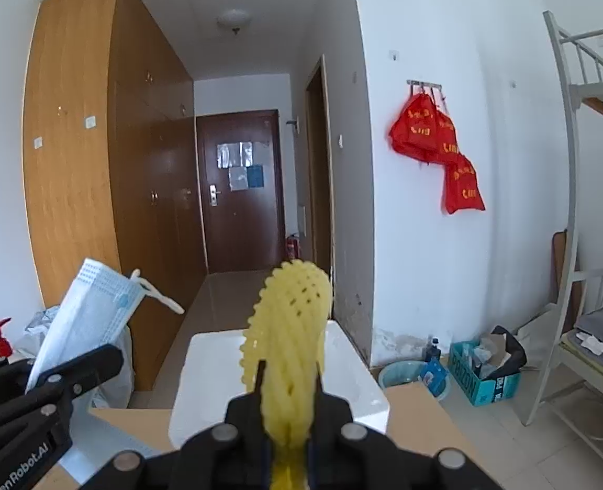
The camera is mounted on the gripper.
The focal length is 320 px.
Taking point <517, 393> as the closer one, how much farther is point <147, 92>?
~0.56 m
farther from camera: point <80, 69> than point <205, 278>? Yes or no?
No
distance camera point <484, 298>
~1.64 m
